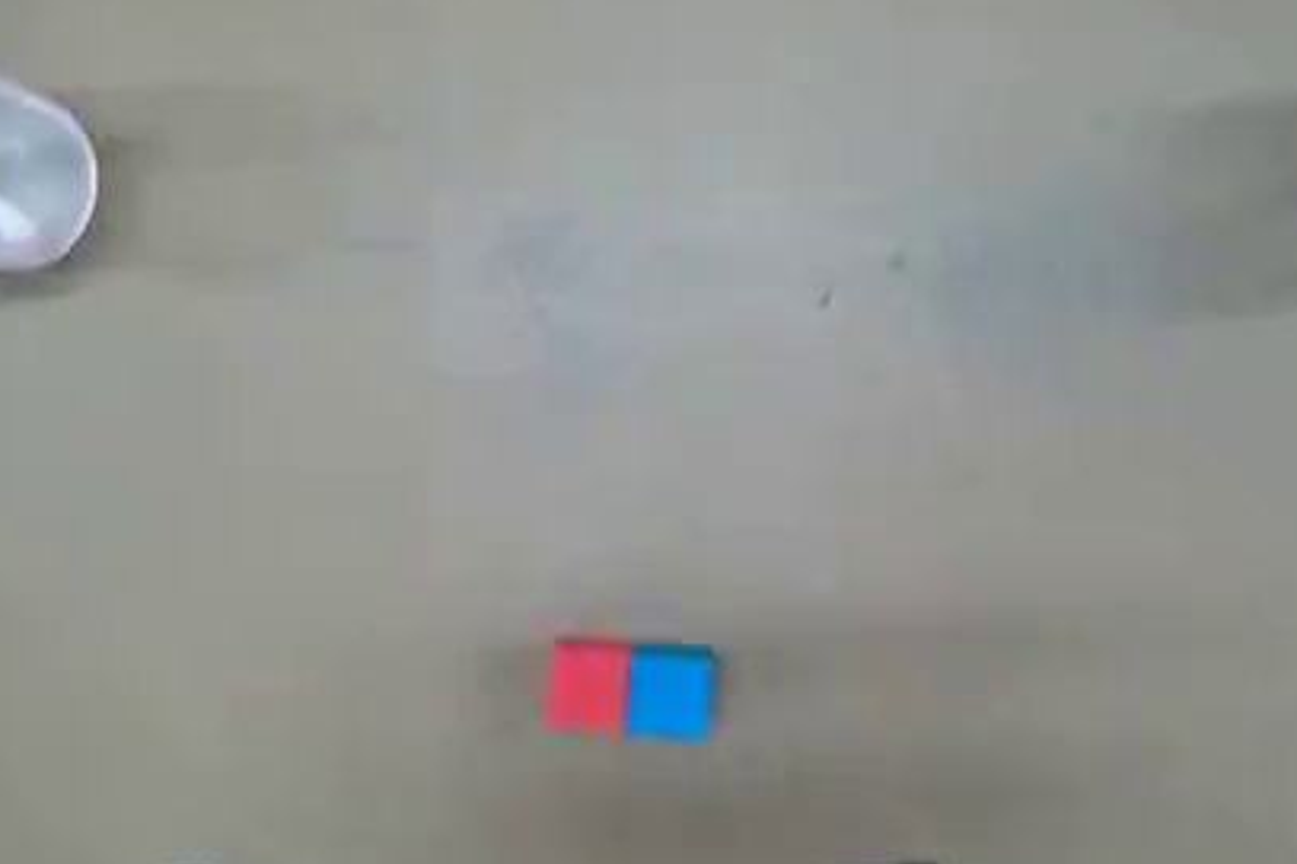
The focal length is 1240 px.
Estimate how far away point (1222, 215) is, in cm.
53.6
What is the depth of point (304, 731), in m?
0.576
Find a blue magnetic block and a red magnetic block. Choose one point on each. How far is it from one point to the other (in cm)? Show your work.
Blue magnetic block: pixel (670, 706), depth ≈ 53.1 cm
Red magnetic block: pixel (591, 667), depth ≈ 53.2 cm
Difference in the image plane ≈ 3.8 cm
Depth difference = 53.2 - 53.1 = 0.1 cm
Total distance = sqrt(difference in the image plane^2 + depth difference^2) = sqrt(3.8^2 + 0.1^2) = 3.8 cm
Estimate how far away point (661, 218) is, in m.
0.549
